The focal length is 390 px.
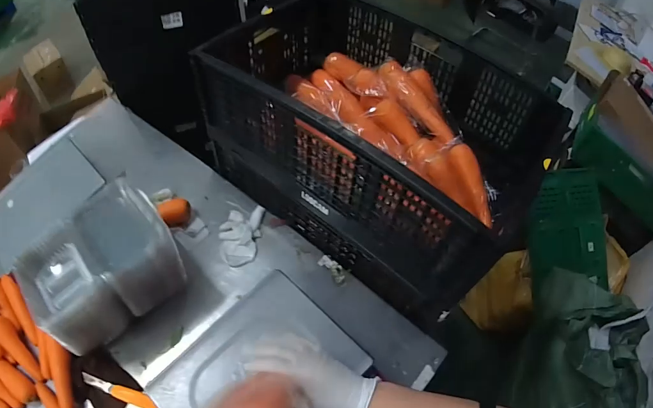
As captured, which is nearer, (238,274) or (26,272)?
(26,272)

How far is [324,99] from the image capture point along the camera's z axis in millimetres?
831

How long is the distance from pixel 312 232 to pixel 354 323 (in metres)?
0.199

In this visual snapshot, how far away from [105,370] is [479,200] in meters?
0.766

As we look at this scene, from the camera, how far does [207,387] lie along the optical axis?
0.521 m

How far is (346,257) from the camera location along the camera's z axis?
2.484ft

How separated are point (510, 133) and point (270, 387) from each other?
2.230ft

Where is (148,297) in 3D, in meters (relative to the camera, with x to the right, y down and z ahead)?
(-0.309, 0.157, 0.621)

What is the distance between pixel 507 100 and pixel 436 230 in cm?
36.8

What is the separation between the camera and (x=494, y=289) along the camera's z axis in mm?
1506

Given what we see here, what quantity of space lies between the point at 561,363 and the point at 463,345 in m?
0.602

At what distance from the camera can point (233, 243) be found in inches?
29.88

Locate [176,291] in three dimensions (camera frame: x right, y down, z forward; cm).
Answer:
(-29.1, 16.7, 71.3)

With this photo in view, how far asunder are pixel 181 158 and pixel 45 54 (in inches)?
87.50

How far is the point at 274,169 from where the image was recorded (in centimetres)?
72.9

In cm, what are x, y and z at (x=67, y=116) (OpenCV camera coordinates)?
(-127.6, -49.9, 164.3)

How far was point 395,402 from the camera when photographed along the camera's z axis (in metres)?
0.414

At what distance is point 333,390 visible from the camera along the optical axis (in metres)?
0.424

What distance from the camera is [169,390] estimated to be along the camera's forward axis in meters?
0.514
